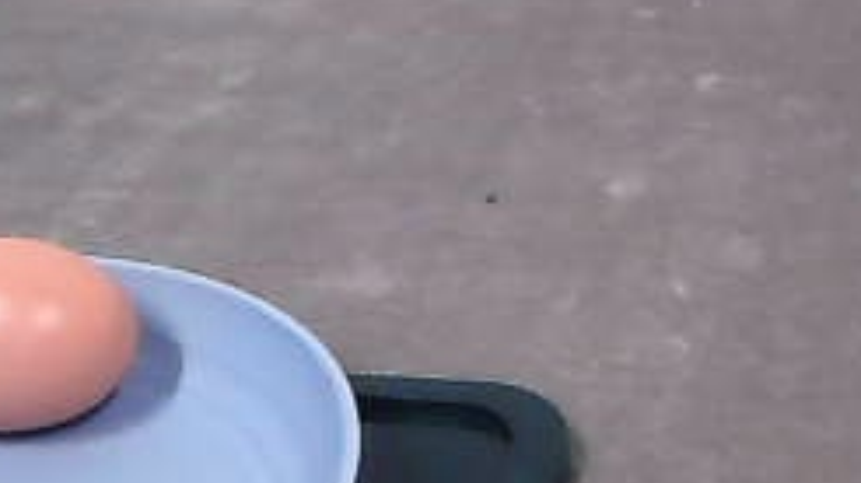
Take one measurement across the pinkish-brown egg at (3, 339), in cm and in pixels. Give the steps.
True size ≈ 4.2 cm
Edge pixels: (3, 239), (3, 432)
Apparent size = 432 - 239 = 193 px
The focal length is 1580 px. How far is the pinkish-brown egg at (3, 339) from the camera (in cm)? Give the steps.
Distance from the camera = focal length × true size / apparent size = 1580 × 4.2 / 193 = 34.4 cm
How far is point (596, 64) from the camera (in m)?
0.56
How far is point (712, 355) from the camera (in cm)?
39.8
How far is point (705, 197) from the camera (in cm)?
47.4
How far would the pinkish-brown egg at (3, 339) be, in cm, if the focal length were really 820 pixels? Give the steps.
Distance from the camera = focal length × true size / apparent size = 820 × 4.2 / 193 = 17.8 cm
